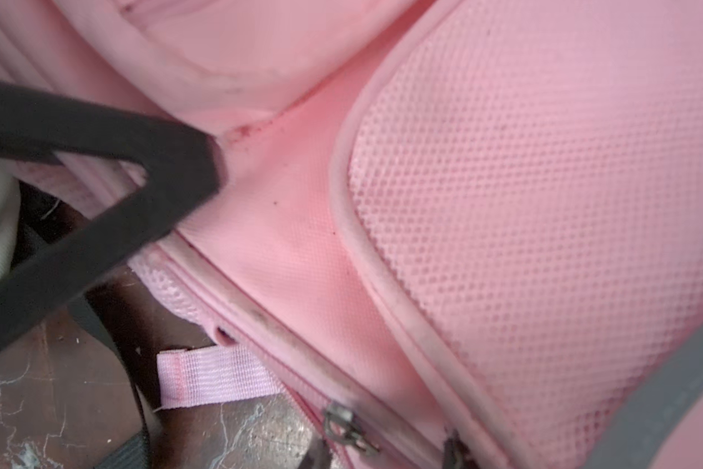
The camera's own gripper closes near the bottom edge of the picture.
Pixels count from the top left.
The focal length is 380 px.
**Question:** Right or left: which way to slide the gripper toward the metal zipper slider?
**Answer:** left

**Question:** Right or left: which way to slide the gripper toward the short pink webbing strap?
**Answer:** left

**Question:** Right or left: which way to slide the gripper toward the pink backpack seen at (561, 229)?
**Answer:** right

**Question:** how far till the fingertips are even with the short pink webbing strap
Report lengths in cm. No need to be exact. Just the number.
**Answer:** 8

**Question:** Moving forward 4 centimetres along where it's aimed, does the hand stay short of the pink backpack?
**Answer:** No

**Question:** From the hand camera, give the pink backpack's vertical offset from the gripper centerline. Report lengths in cm. No need to be exact.
**Answer:** up by 5

